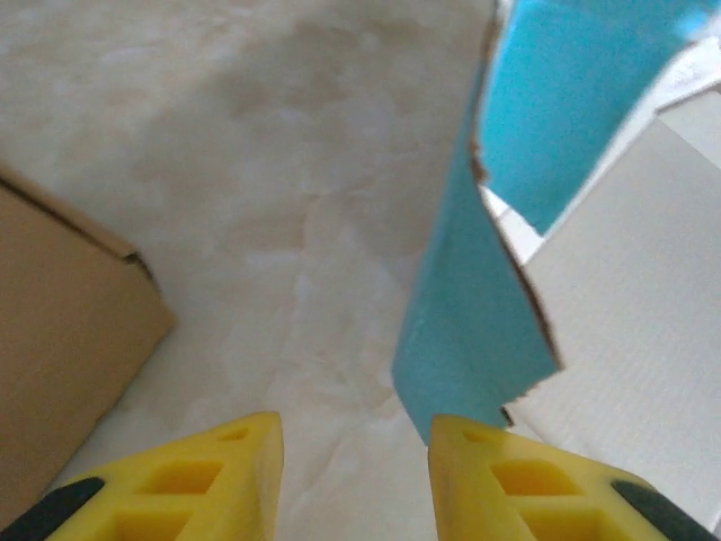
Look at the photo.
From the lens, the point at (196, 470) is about 7.2 cm away.
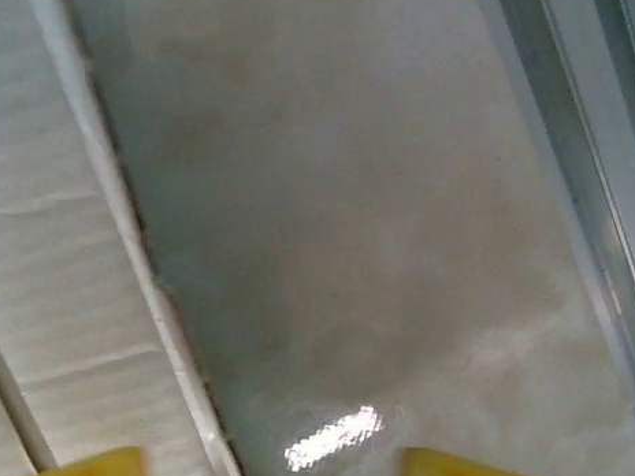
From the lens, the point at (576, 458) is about 12.2 cm away.
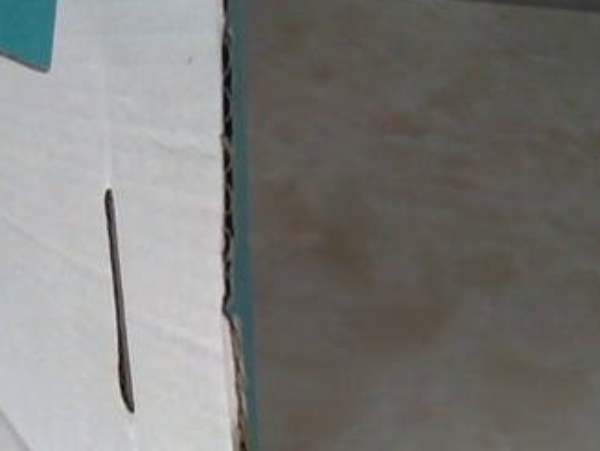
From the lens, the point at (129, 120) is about 11.2 cm away.
